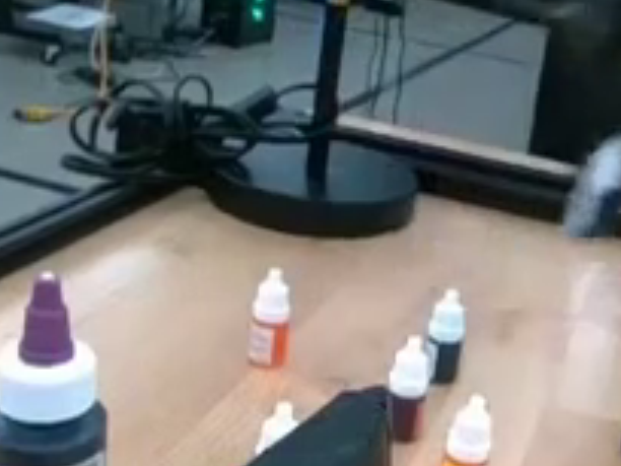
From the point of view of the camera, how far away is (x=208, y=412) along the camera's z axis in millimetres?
457

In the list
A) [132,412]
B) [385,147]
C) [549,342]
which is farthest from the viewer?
[385,147]

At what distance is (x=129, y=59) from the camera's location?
4.665 meters

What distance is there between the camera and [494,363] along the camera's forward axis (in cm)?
52.5

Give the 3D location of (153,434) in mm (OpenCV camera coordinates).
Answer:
(-66, 87, 438)

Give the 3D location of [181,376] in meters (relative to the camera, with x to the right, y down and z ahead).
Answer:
(-0.060, 0.068, 0.485)

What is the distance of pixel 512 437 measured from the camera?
0.456m

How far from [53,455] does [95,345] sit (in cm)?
21.9

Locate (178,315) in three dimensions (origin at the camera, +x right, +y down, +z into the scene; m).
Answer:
(-0.069, 0.044, 0.545)

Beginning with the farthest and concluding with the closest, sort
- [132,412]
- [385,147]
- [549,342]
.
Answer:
[385,147]
[549,342]
[132,412]

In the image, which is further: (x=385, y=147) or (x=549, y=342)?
(x=385, y=147)

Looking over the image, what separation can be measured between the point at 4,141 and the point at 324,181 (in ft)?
10.005

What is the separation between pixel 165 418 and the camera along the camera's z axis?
0.449 metres

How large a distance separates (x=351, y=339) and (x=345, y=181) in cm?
20.0

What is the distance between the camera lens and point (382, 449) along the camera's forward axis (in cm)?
9.1

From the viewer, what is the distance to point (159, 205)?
697 mm

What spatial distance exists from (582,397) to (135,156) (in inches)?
14.37

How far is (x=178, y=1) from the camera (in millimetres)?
4764

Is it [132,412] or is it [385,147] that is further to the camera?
[385,147]

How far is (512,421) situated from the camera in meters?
0.468

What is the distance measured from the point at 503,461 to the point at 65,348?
0.728 ft

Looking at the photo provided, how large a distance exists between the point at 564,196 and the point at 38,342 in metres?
0.548

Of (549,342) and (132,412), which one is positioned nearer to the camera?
(132,412)
